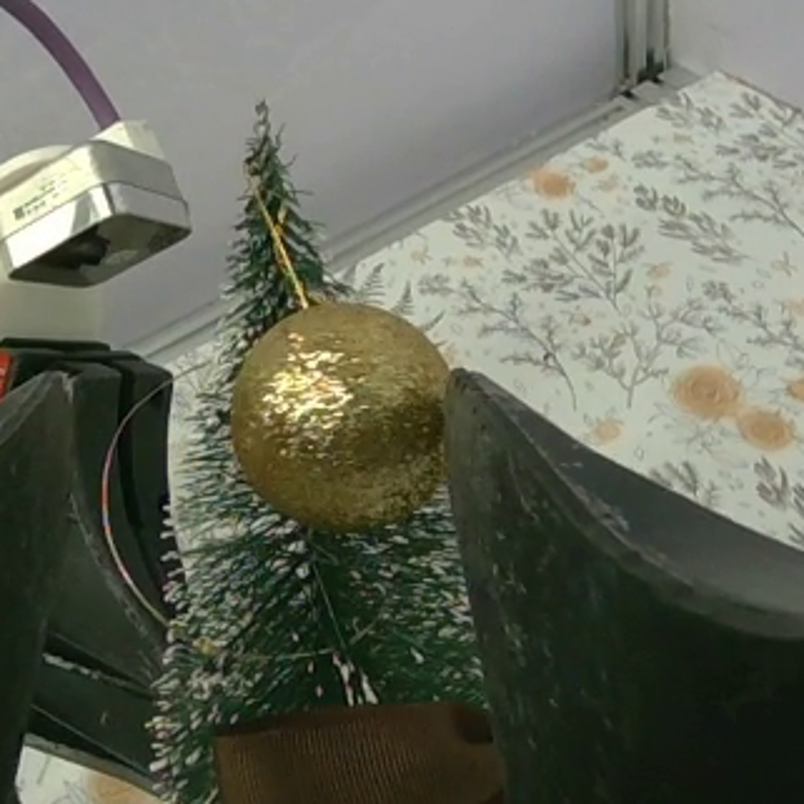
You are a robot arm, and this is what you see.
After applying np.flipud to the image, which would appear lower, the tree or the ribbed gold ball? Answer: the ribbed gold ball
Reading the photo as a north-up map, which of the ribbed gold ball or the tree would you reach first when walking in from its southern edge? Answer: the tree
